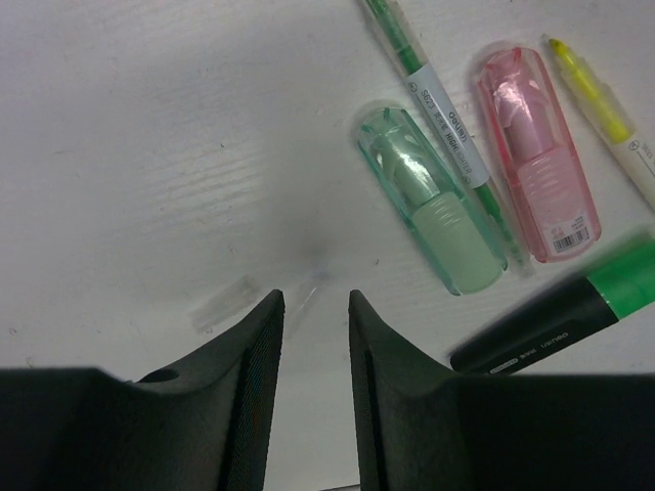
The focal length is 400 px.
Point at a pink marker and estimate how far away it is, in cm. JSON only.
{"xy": [534, 153], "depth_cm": 13.9}
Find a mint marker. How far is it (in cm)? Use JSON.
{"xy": [430, 199], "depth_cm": 14.6}
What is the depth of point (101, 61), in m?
0.132
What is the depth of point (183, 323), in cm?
18.8
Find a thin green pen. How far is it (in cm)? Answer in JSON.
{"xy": [435, 102], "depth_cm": 13.3}
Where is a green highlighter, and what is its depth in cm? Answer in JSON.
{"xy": [563, 318], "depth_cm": 17.3}
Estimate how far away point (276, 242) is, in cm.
16.7
